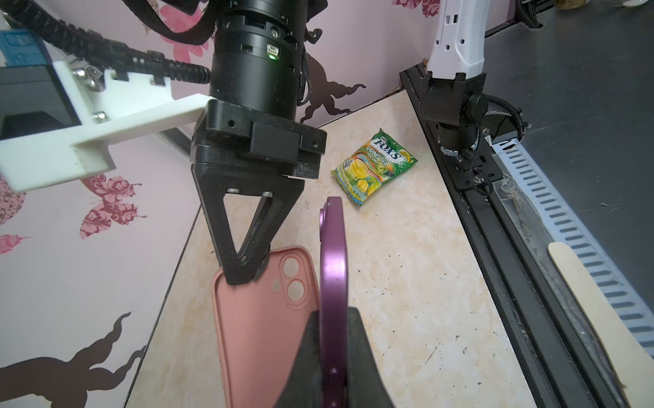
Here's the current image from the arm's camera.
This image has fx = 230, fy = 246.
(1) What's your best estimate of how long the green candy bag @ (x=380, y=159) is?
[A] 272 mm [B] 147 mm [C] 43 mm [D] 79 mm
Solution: B
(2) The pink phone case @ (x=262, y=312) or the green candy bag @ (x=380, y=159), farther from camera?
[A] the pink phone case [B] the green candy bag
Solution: B
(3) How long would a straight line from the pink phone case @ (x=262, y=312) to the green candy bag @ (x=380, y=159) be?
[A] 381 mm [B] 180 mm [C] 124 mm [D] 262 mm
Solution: A
